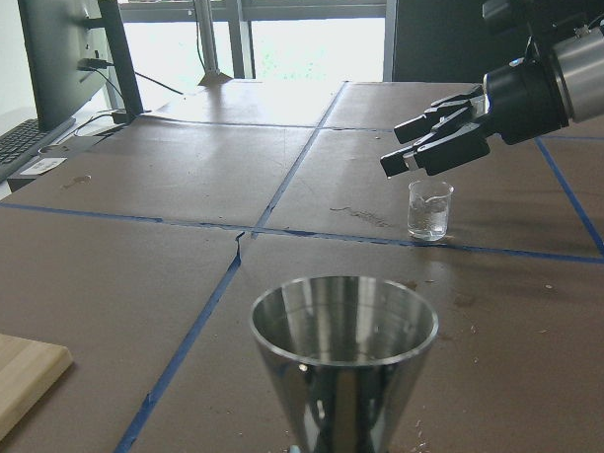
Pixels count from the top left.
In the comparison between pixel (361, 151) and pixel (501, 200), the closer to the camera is pixel (501, 200).
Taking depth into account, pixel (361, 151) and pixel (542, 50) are 430 mm apart.
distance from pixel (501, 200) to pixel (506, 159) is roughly 155 mm
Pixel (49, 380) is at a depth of 367 mm.
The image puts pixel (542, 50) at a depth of 374 mm.
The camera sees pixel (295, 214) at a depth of 607 mm.
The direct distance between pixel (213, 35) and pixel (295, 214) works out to 828 mm.
